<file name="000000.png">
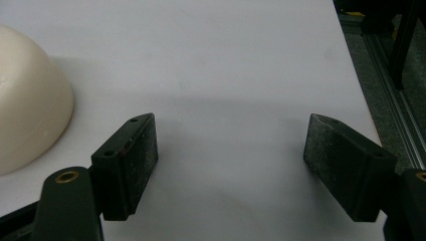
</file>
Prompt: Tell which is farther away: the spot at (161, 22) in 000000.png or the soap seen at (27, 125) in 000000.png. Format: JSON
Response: {"result": "spot at (161, 22) in 000000.png"}

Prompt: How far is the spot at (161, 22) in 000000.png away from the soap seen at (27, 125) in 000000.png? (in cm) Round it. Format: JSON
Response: {"result_cm": 10}

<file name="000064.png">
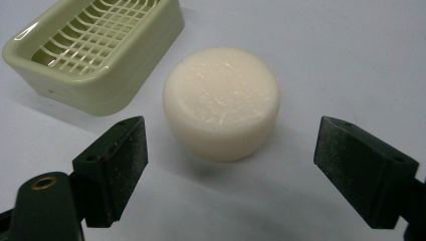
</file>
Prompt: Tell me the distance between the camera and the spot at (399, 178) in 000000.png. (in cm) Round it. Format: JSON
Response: {"result_cm": 6}

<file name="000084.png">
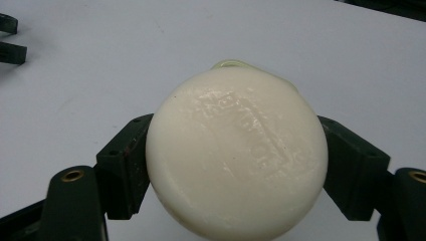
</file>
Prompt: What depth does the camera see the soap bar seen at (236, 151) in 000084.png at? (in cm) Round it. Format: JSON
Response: {"result_cm": 7}

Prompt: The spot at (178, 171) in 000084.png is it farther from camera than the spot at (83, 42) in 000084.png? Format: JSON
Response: {"result": false}

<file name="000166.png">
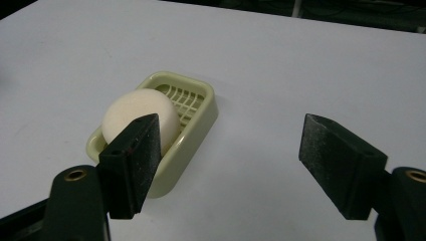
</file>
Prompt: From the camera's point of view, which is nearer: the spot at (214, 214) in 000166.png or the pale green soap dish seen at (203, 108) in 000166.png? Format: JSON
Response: {"result": "spot at (214, 214) in 000166.png"}

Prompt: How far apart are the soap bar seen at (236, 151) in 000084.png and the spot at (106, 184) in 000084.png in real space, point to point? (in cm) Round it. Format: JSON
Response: {"result_cm": 4}

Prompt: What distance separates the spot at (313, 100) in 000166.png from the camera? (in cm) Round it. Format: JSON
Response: {"result_cm": 24}

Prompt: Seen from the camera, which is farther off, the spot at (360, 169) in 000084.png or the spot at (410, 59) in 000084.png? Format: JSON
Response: {"result": "spot at (410, 59) in 000084.png"}

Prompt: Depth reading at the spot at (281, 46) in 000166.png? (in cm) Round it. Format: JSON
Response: {"result_cm": 31}

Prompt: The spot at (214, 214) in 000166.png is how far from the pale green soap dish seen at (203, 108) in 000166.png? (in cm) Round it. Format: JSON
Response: {"result_cm": 10}

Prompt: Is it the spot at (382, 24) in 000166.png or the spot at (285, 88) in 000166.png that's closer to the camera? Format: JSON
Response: {"result": "spot at (285, 88) in 000166.png"}

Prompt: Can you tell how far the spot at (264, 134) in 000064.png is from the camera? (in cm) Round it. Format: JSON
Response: {"result_cm": 11}

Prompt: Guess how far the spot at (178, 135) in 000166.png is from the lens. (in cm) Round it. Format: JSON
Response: {"result_cm": 20}

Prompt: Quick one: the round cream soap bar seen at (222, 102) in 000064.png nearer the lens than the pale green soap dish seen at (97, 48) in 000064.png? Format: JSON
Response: {"result": true}

